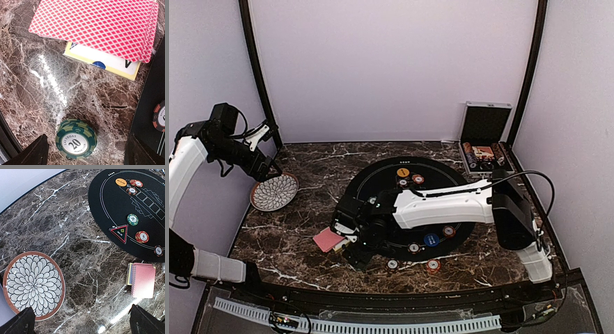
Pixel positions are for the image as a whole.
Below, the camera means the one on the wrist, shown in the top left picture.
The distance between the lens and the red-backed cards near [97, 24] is 7.5cm.
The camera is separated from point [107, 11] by 7.3cm.
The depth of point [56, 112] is 12.4cm.
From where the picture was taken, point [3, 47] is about 12.7cm away.
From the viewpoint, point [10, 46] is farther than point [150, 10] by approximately 5.6cm.
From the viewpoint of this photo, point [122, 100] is 11.4cm away.
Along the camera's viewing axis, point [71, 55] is 9.6cm out.
